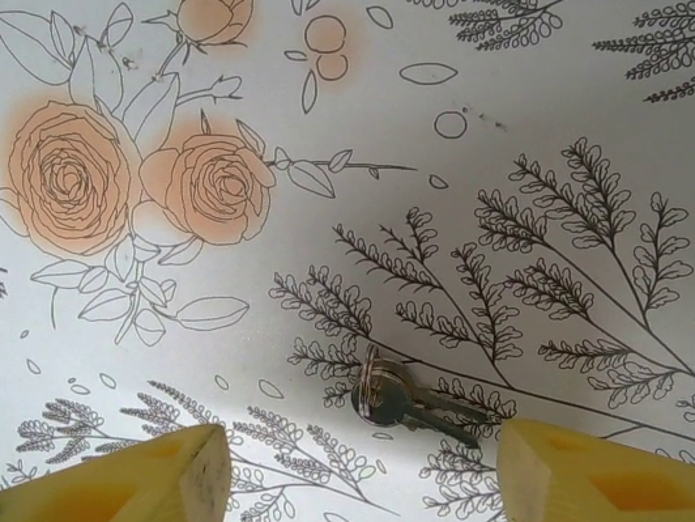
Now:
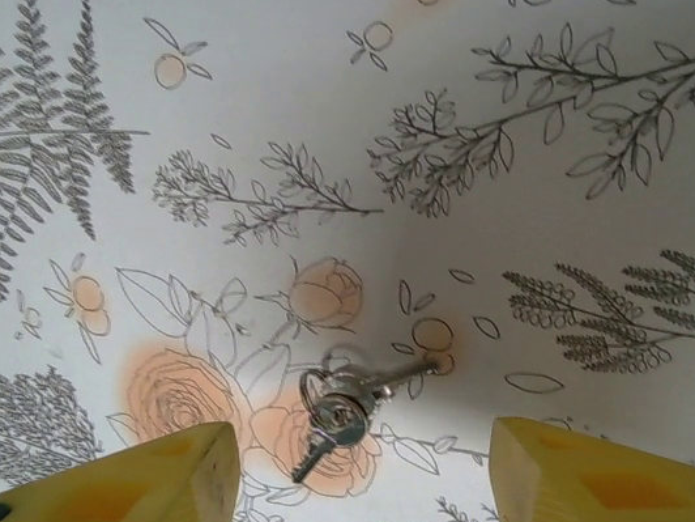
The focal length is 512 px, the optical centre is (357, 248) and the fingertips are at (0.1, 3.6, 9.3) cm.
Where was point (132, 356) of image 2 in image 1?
[12, 116]
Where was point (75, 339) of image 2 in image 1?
out of view
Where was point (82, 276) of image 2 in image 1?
out of view
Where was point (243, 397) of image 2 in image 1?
[131, 143]
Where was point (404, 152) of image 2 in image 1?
out of view
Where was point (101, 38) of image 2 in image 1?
out of view
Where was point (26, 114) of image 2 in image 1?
out of view
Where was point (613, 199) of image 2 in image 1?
out of view
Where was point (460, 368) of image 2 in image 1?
[354, 68]
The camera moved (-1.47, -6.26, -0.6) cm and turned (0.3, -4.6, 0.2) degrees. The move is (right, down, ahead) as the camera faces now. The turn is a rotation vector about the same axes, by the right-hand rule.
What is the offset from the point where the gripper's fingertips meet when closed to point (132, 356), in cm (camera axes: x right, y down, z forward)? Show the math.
In image 1: (12, 116)
Lens distortion: small
Without the rotation = (12, 116) rotated by (-0.3, 4.6, -0.2) degrees = (69, 126)
Parallax in y = 126 - 356 = -230 px
Pixels from centre = 126 - 248 = -122 px
Depth = (focal length * move down - pixels from centre * move ahead) / parallax = (512 * (-6.26) - (-122) * (-0.6)) / (-230) = (-3205.12 - 73.2) / (-230) = -3278.32 / (-230) = 14.3 cm
Right of the camera = (x - centre x) * depth / focal length = (132 - 357) * 14.3 / 512 = -6.3 cm
Down from the camera = (y - centre y) * depth / focal length = (356 - 248) * 14.3 / 512 = 3.0 cm
From the fingertips = (right, down, depth) - fingertips = (-6.3, 3.0, 14.3) - (0.1, 3.6, 9.3) = (-6.4, -0.6, 5.0) cm
Would the fingertips close on that exact spot? no
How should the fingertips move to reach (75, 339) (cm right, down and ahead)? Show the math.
In image 1: out of view, so can't triangulate
Estimated depth: about 14.8 cm
Right of the camera: about -8.3 cm
Down from the camera: about 2.7 cm
From the fingertips = (right, down, depth) - fingertips = (-8.3, 2.7, 14.8) - (0.1, 3.6, 9.3) = (-8.4, -0.9, 5.5) cm
Would the fingertips close on that exact spot? no
